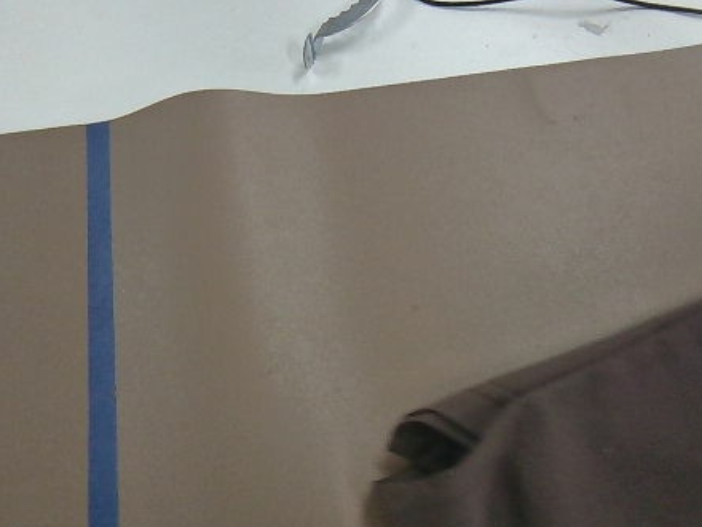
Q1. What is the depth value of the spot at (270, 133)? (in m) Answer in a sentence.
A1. The camera sees the spot at (270, 133) at a depth of 0.336 m.

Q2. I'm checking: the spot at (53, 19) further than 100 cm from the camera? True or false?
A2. false

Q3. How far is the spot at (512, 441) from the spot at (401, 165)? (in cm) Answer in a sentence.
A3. The estimated distance from the spot at (401, 165) to the spot at (512, 441) is 13.0 cm.

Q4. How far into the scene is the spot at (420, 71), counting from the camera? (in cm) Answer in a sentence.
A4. The spot at (420, 71) appears at a camera distance of 49.9 cm.

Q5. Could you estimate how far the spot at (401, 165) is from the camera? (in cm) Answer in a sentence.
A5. In camera coordinates, the spot at (401, 165) has a depth of 32.8 cm.

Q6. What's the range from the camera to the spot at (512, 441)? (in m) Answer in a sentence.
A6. From where the picture was taken, the spot at (512, 441) is about 0.265 m away.

